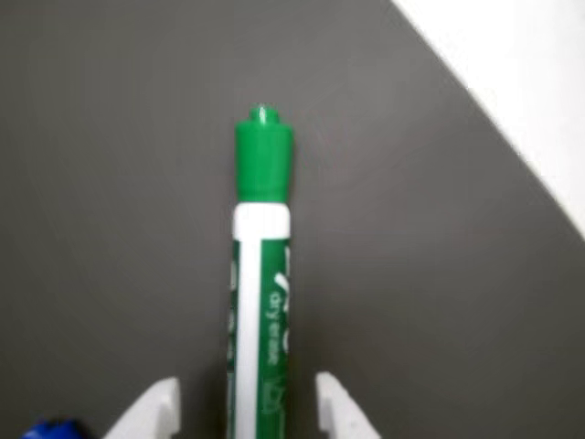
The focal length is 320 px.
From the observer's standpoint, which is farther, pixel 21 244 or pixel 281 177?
pixel 21 244

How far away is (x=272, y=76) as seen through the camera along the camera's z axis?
4.61 inches

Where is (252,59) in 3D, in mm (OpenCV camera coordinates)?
(-14, -61, 118)

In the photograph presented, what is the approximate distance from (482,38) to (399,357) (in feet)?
0.382

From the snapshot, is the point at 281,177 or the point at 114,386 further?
the point at 114,386

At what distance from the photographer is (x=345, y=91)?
0.375ft

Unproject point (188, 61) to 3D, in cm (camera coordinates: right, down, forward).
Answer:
(-3.9, -6.1, 12.1)

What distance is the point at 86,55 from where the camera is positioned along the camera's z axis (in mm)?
125

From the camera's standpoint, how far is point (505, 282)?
11.3 centimetres

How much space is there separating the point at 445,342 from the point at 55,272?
155mm

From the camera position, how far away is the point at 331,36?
113 millimetres

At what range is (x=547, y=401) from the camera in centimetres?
11.3

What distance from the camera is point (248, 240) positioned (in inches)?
4.10

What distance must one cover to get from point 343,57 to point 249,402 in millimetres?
122

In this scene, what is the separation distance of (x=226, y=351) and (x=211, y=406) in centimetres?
2.3

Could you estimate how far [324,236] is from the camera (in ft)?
0.390

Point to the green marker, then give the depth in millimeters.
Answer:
[262, 275], 103 millimeters
